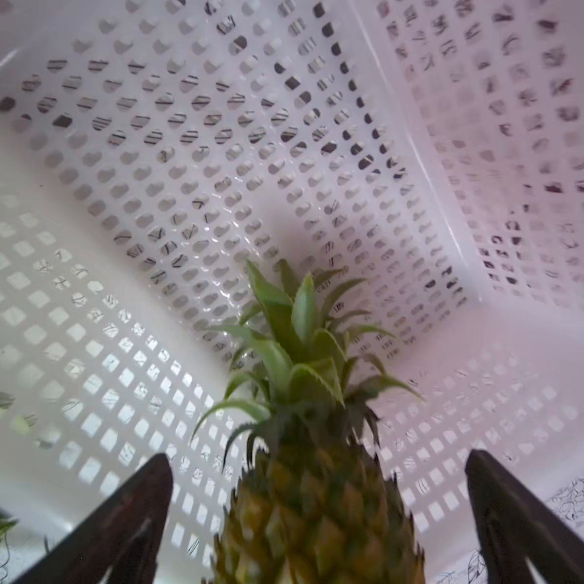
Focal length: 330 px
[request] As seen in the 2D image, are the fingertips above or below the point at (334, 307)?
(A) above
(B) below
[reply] (B)
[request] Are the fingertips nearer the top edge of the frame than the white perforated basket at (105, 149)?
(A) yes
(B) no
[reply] (B)
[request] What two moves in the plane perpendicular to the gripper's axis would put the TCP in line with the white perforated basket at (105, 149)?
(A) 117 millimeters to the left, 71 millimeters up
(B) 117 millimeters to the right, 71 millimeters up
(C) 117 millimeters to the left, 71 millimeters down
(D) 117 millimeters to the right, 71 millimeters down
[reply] (A)
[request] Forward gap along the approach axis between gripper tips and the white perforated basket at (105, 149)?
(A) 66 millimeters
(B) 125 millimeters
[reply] (B)
